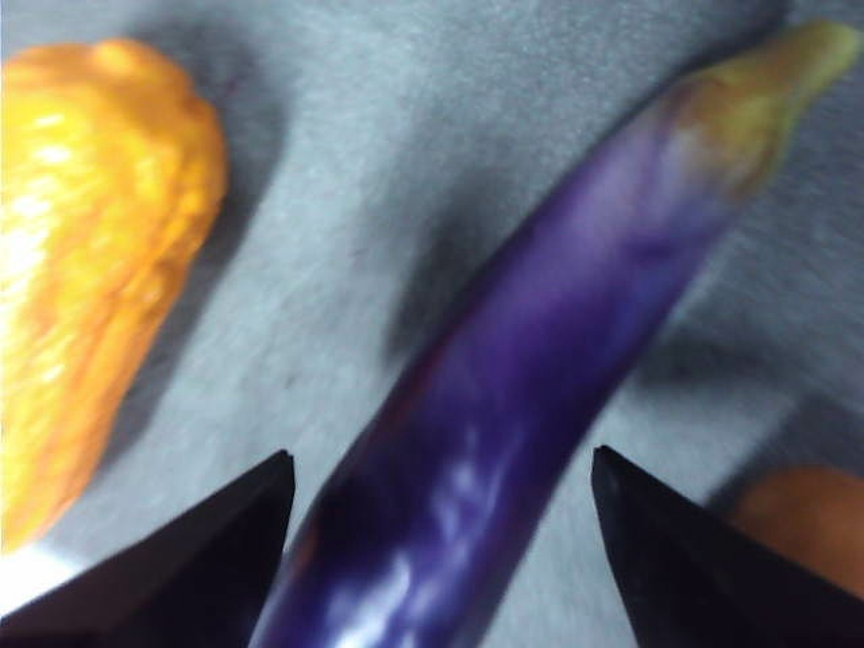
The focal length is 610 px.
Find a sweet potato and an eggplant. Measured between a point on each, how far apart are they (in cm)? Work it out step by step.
Sweet potato: pixel (797, 519), depth ≈ 12.0 cm
Eggplant: pixel (540, 392), depth ≈ 11.8 cm
Gap in the image plane ≈ 5.6 cm
Depth gap = 12.0 - 11.8 = 0.2 cm
Distance = sqrt(gap in the image plane^2 + depth gap^2) = sqrt(5.6^2 + 0.2^2) = 5.6 cm
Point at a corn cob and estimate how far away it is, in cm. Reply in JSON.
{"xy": [81, 270], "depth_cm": 12.1}
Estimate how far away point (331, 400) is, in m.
0.16
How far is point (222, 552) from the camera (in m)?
0.09
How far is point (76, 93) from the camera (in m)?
0.11
